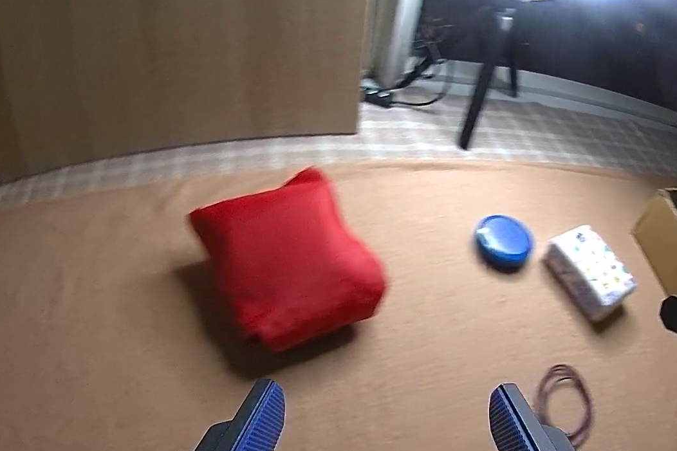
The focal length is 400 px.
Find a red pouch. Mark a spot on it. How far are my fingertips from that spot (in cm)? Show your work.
Where the fingertips would meet: pixel (384, 384), depth ≈ 13.1 cm
Red pouch: pixel (287, 267), depth ≈ 21.6 cm
Forward = object depth - fingertip depth = 21.6 - 13.1 = 8.5 cm
Right of the fingertips ≈ -5.4 cm
Down from the fingertips ≈ -4.3 cm
Straight-line distance = √(forward² + right² + down²) = √(8.5² + (-5.4)² + (-4.3)²) = 10.9 cm
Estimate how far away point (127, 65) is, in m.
0.23
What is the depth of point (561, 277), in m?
0.30
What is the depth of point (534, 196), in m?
0.35
